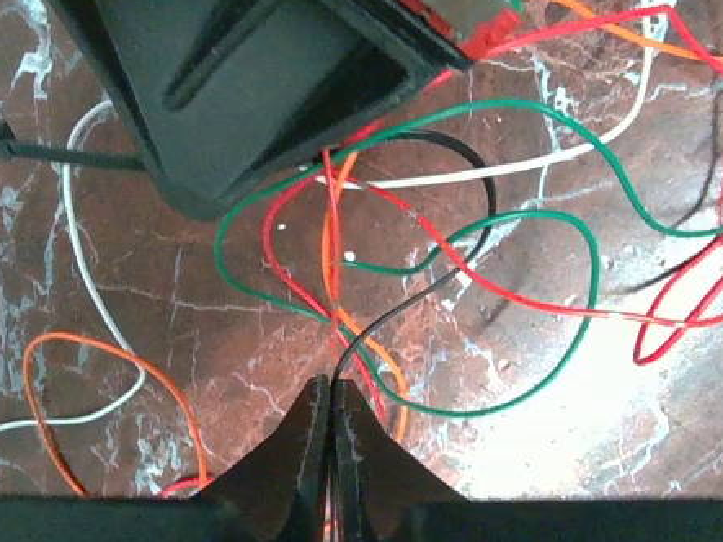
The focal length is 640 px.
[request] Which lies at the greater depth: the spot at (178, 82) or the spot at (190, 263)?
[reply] The spot at (190, 263)
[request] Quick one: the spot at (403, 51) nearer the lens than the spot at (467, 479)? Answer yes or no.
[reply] Yes
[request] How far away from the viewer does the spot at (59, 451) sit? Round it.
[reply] 0.24m
